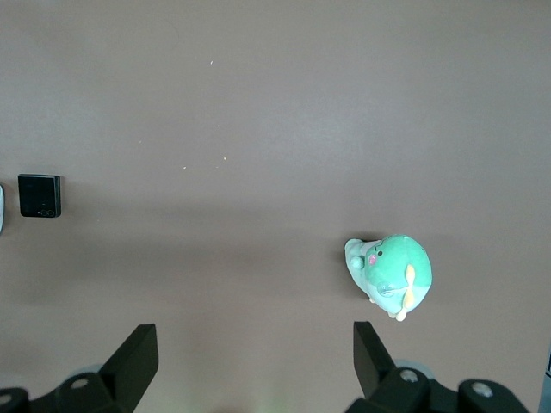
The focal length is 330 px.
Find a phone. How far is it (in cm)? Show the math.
Location: (40, 194)
Endpoints: (39, 175), (39, 217)
Apparent span = 217 - 175 = 42 px
Real span ≈ 8.3 cm
Depth = focal length · real span / apparent span = 330 · 8.3 / 42 = 65.2 cm
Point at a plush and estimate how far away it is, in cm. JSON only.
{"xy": [389, 271], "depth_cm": 50.0}
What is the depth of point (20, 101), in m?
0.64
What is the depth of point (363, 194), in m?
0.66
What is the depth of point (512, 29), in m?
0.61
